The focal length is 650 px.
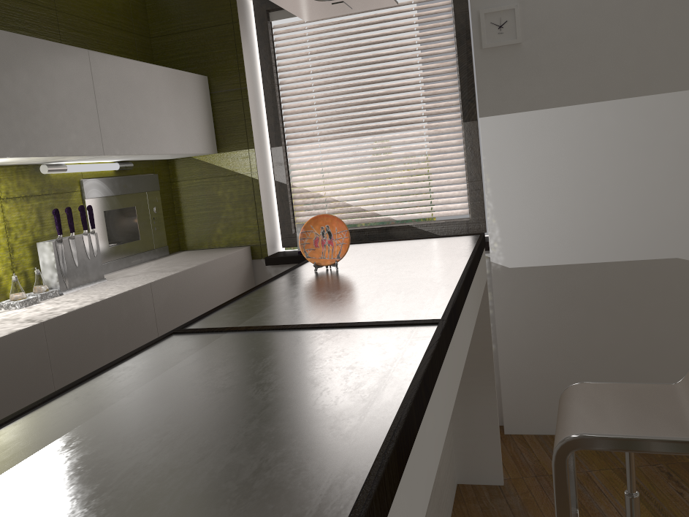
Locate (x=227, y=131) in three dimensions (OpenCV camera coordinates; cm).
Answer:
(-66, -72, 366)

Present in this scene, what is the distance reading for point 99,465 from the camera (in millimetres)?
840

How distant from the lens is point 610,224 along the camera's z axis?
3.12m

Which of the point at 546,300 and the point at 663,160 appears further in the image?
the point at 546,300

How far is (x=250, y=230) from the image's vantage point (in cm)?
373

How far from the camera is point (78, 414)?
3.42 feet

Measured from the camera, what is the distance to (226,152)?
3687 millimetres

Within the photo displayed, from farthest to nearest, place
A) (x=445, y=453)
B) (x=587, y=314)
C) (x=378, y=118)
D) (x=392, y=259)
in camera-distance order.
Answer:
(x=378, y=118)
(x=587, y=314)
(x=445, y=453)
(x=392, y=259)

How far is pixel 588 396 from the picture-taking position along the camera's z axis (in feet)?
6.24

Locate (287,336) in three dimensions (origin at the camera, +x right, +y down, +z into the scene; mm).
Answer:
(-122, 169, 1392)

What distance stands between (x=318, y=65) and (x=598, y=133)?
61.0 inches

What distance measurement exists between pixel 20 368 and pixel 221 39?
224 centimetres

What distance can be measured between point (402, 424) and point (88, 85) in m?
2.27

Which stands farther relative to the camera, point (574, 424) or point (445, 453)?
point (445, 453)

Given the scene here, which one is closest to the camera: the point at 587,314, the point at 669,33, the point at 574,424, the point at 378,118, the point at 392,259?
the point at 574,424

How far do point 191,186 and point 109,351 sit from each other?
1.56 meters

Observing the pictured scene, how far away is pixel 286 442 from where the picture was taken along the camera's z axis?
85 cm

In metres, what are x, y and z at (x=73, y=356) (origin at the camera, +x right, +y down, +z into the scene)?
(-0.94, 0.34, 2.23)

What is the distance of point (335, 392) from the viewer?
1018mm

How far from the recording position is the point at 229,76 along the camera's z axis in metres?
3.61

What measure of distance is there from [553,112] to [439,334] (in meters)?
2.18

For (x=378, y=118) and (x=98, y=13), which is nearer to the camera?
(x=98, y=13)

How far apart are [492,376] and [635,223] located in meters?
1.03
